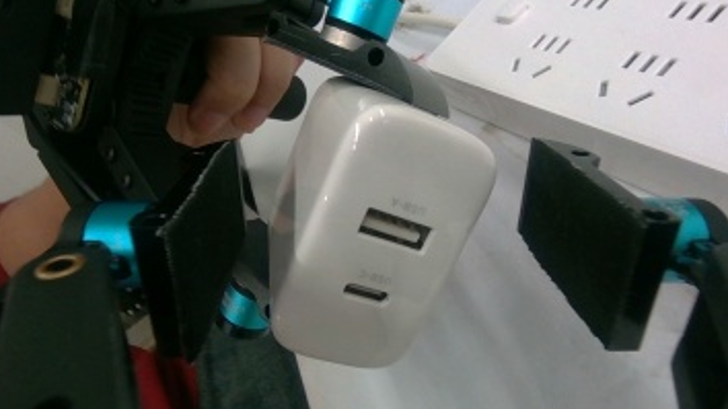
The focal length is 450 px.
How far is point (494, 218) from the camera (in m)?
0.19
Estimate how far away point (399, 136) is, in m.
0.09
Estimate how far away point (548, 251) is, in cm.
10.5
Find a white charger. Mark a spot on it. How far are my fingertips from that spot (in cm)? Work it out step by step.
Where the fingertips would meet: pixel (382, 220), depth ≈ 11.2 cm
White charger: pixel (385, 190), depth ≈ 9.0 cm
Forward = object depth − fingertip depth = 9.0 − 11.2 = -2.2 cm
Right of the fingertips ≈ -0.1 cm
Down from the fingertips ≈ -0.7 cm
Total distance = √(forward² + right² + down²) = √((-2.2)² + (-0.1)² + (-0.7)²) = 2.3 cm
